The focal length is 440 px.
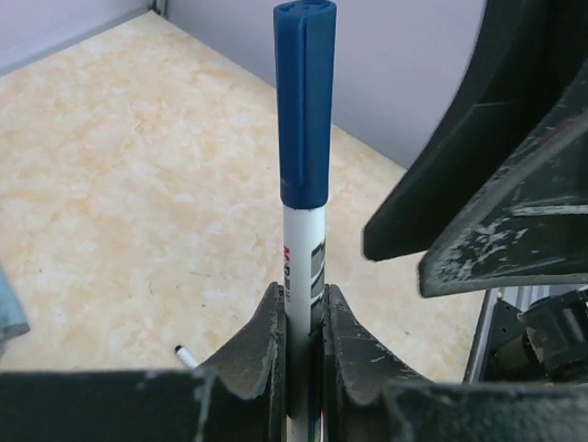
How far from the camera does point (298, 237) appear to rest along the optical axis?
98mm

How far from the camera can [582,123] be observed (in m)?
0.116

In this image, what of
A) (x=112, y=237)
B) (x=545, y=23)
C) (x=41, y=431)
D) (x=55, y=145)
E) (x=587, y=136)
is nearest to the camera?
(x=41, y=431)

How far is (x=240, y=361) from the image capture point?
0.083 meters

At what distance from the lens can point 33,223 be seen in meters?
0.469

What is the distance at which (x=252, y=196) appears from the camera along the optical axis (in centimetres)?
58.6

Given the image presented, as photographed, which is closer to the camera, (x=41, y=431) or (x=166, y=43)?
(x=41, y=431)

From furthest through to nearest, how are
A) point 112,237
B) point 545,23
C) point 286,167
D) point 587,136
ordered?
point 112,237, point 545,23, point 587,136, point 286,167

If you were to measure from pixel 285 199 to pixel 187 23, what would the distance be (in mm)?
825

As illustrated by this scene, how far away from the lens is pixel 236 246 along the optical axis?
1.737 feet

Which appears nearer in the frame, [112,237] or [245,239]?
[112,237]

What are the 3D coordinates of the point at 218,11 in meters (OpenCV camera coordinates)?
(-0.131, -0.363, 0.771)

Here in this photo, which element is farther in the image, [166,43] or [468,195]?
[166,43]

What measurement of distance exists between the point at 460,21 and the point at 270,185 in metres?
0.348

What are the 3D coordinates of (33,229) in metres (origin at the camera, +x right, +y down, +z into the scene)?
(-0.275, 0.010, 0.464)

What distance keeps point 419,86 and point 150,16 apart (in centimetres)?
47.1

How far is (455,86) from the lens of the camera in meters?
0.656

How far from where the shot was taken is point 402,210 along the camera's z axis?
15.3 cm

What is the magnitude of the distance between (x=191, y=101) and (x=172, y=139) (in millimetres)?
90

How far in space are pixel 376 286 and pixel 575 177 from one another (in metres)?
0.444

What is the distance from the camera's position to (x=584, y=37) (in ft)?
0.437

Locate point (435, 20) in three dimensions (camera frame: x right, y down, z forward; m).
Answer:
(0.200, -0.283, 0.619)

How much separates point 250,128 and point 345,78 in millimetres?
192
